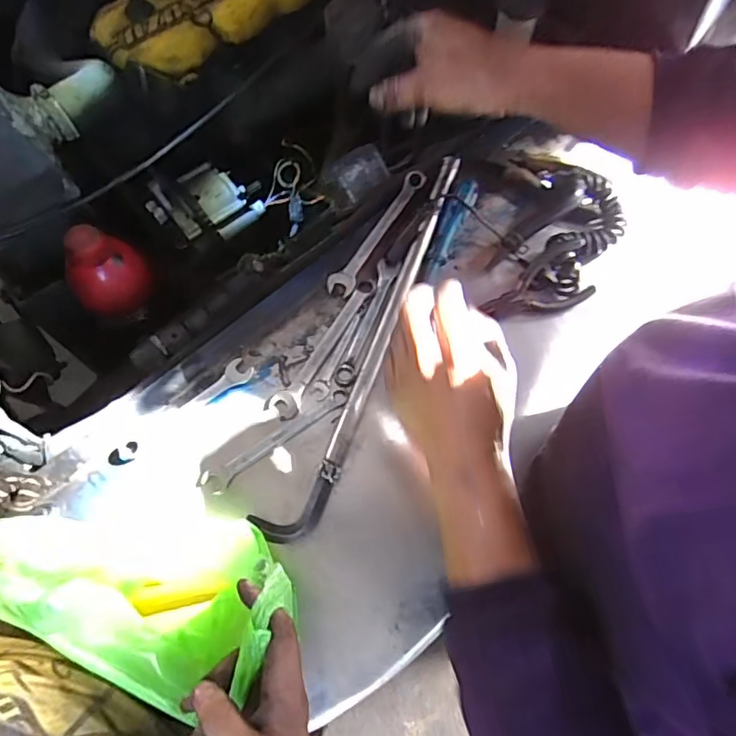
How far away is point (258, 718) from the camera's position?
327 millimetres

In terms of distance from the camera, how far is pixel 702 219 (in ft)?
1.81

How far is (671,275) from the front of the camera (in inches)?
21.64

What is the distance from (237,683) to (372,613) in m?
0.14

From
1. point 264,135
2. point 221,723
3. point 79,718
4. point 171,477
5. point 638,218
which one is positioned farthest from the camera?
point 264,135

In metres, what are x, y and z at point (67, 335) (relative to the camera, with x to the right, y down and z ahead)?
(-0.394, -0.043, 0.703)

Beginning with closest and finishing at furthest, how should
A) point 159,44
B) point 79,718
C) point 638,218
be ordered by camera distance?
point 79,718 → point 638,218 → point 159,44

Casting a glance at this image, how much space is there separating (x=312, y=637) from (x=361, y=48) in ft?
2.53

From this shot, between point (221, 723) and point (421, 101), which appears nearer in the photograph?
point (221, 723)

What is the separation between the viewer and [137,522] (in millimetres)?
492

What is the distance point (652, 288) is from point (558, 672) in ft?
1.32

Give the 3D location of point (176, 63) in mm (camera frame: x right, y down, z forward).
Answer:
(-282, -447, 788)

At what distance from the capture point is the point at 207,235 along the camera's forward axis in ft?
2.66

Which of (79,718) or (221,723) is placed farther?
(79,718)

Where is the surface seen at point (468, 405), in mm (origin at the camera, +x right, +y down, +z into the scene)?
(70, 26, 375)

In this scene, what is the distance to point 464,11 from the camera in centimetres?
73.3

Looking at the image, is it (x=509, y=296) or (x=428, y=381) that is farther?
(x=509, y=296)

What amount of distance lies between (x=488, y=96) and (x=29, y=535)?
0.49 m

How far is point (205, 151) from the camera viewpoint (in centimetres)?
82.3

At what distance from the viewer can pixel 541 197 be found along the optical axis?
0.59 metres

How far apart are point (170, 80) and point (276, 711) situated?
793 millimetres

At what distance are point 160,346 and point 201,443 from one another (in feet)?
0.41

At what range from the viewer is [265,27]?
837 millimetres
